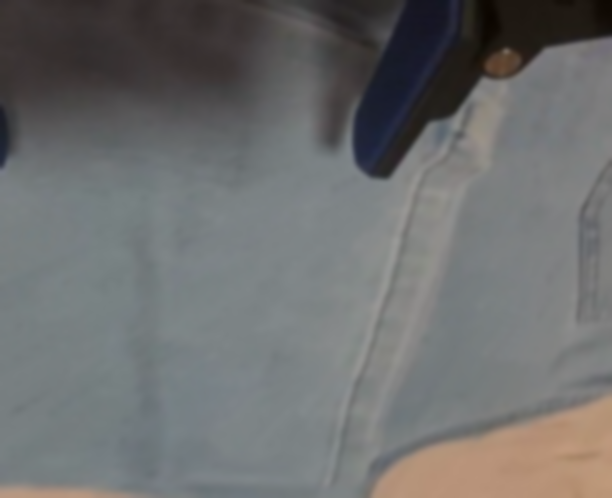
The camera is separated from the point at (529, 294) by 0.20 metres.
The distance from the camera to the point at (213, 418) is 0.17 metres.
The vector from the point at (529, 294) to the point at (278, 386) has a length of 0.11 metres.
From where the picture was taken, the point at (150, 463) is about 0.17 metres away.
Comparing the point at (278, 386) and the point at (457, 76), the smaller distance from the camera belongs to the point at (457, 76).
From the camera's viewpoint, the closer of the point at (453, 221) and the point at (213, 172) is the point at (213, 172).
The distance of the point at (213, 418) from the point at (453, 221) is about 0.11 metres.
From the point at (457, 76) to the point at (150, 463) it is 0.16 metres.
